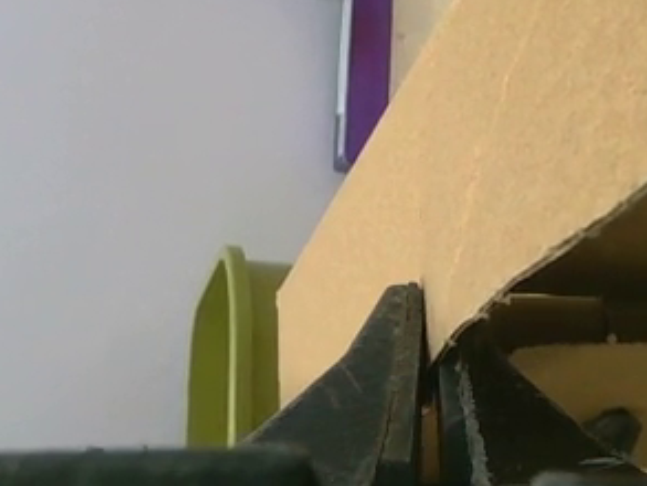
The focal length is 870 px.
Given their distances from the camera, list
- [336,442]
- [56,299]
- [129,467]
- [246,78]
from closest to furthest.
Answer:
[129,467] → [336,442] → [56,299] → [246,78]

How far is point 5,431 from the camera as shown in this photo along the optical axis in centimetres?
74.1

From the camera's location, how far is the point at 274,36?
2.847ft

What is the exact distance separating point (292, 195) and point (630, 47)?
2.446ft

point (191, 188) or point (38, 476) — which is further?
point (191, 188)

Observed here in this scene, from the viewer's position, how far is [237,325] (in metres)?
0.498

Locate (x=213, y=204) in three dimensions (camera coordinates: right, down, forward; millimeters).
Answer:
(-99, -36, 819)

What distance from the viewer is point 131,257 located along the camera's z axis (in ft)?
2.600

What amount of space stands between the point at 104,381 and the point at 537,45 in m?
0.692

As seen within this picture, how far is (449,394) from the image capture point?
3.90 inches

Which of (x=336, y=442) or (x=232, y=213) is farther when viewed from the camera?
(x=232, y=213)

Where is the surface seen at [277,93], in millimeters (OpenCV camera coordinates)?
(-44, -146, 856)

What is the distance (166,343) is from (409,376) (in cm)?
69.9

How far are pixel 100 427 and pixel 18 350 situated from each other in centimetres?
9.2

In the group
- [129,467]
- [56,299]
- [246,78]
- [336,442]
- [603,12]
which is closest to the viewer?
[129,467]

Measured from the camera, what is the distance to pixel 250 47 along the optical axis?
0.859 meters

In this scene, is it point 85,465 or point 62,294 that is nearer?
point 85,465

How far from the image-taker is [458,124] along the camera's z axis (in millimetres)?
153

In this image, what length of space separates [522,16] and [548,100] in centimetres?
2.1

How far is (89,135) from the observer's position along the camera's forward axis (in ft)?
2.641

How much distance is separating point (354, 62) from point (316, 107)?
0.222ft

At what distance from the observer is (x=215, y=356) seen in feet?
2.385

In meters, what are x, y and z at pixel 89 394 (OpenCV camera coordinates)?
(-0.192, 0.125, 0.761)
